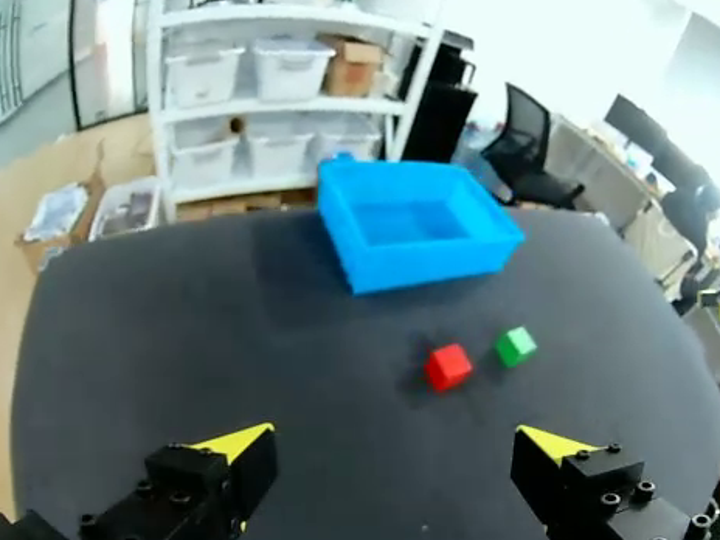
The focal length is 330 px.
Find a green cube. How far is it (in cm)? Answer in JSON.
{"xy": [515, 345], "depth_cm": 33.8}
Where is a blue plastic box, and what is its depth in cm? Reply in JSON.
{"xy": [408, 224], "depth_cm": 45.4}
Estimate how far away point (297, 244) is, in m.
0.377
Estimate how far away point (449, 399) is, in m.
0.308
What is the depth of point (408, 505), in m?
0.235
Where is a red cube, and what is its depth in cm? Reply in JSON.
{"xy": [447, 368], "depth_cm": 29.7}
